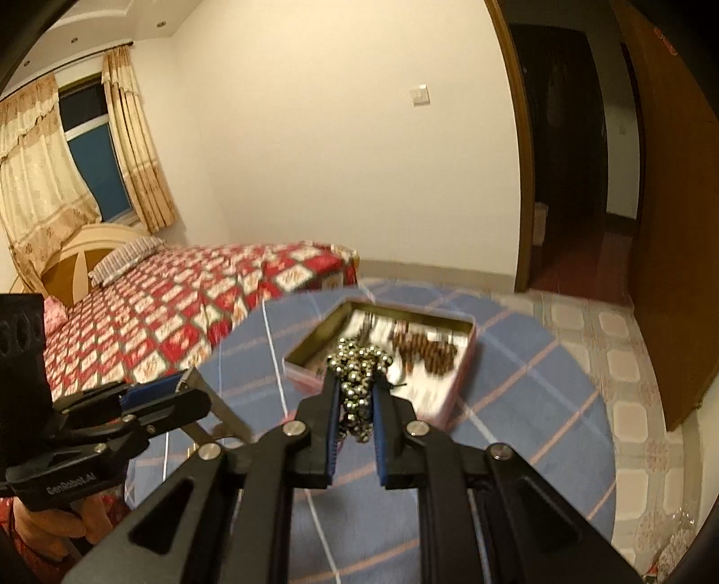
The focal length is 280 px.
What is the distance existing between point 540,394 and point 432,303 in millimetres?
216

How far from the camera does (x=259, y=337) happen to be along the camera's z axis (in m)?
0.434

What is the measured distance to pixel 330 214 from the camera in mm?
1655

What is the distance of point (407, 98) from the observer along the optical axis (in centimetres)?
101.5

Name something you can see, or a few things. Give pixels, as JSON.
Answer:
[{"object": "silver ball-bead chain", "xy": [360, 387]}, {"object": "brown bead string", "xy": [425, 353]}]

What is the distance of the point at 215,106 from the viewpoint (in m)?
1.509

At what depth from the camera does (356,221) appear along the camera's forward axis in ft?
5.246

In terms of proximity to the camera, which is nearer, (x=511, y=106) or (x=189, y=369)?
(x=189, y=369)

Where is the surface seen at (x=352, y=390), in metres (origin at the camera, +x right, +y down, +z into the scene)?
(0.001, 0.032, 0.103)

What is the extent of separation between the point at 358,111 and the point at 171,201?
1.678 meters

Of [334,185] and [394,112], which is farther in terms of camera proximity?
[334,185]

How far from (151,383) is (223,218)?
2.527 m

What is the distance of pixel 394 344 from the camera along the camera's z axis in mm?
346

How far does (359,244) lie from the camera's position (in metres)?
1.690

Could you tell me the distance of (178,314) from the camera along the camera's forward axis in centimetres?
58.2

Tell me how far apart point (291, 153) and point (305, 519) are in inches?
70.02

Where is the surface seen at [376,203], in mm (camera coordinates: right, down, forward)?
(141, -578, 1459)

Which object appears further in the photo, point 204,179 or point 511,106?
point 204,179
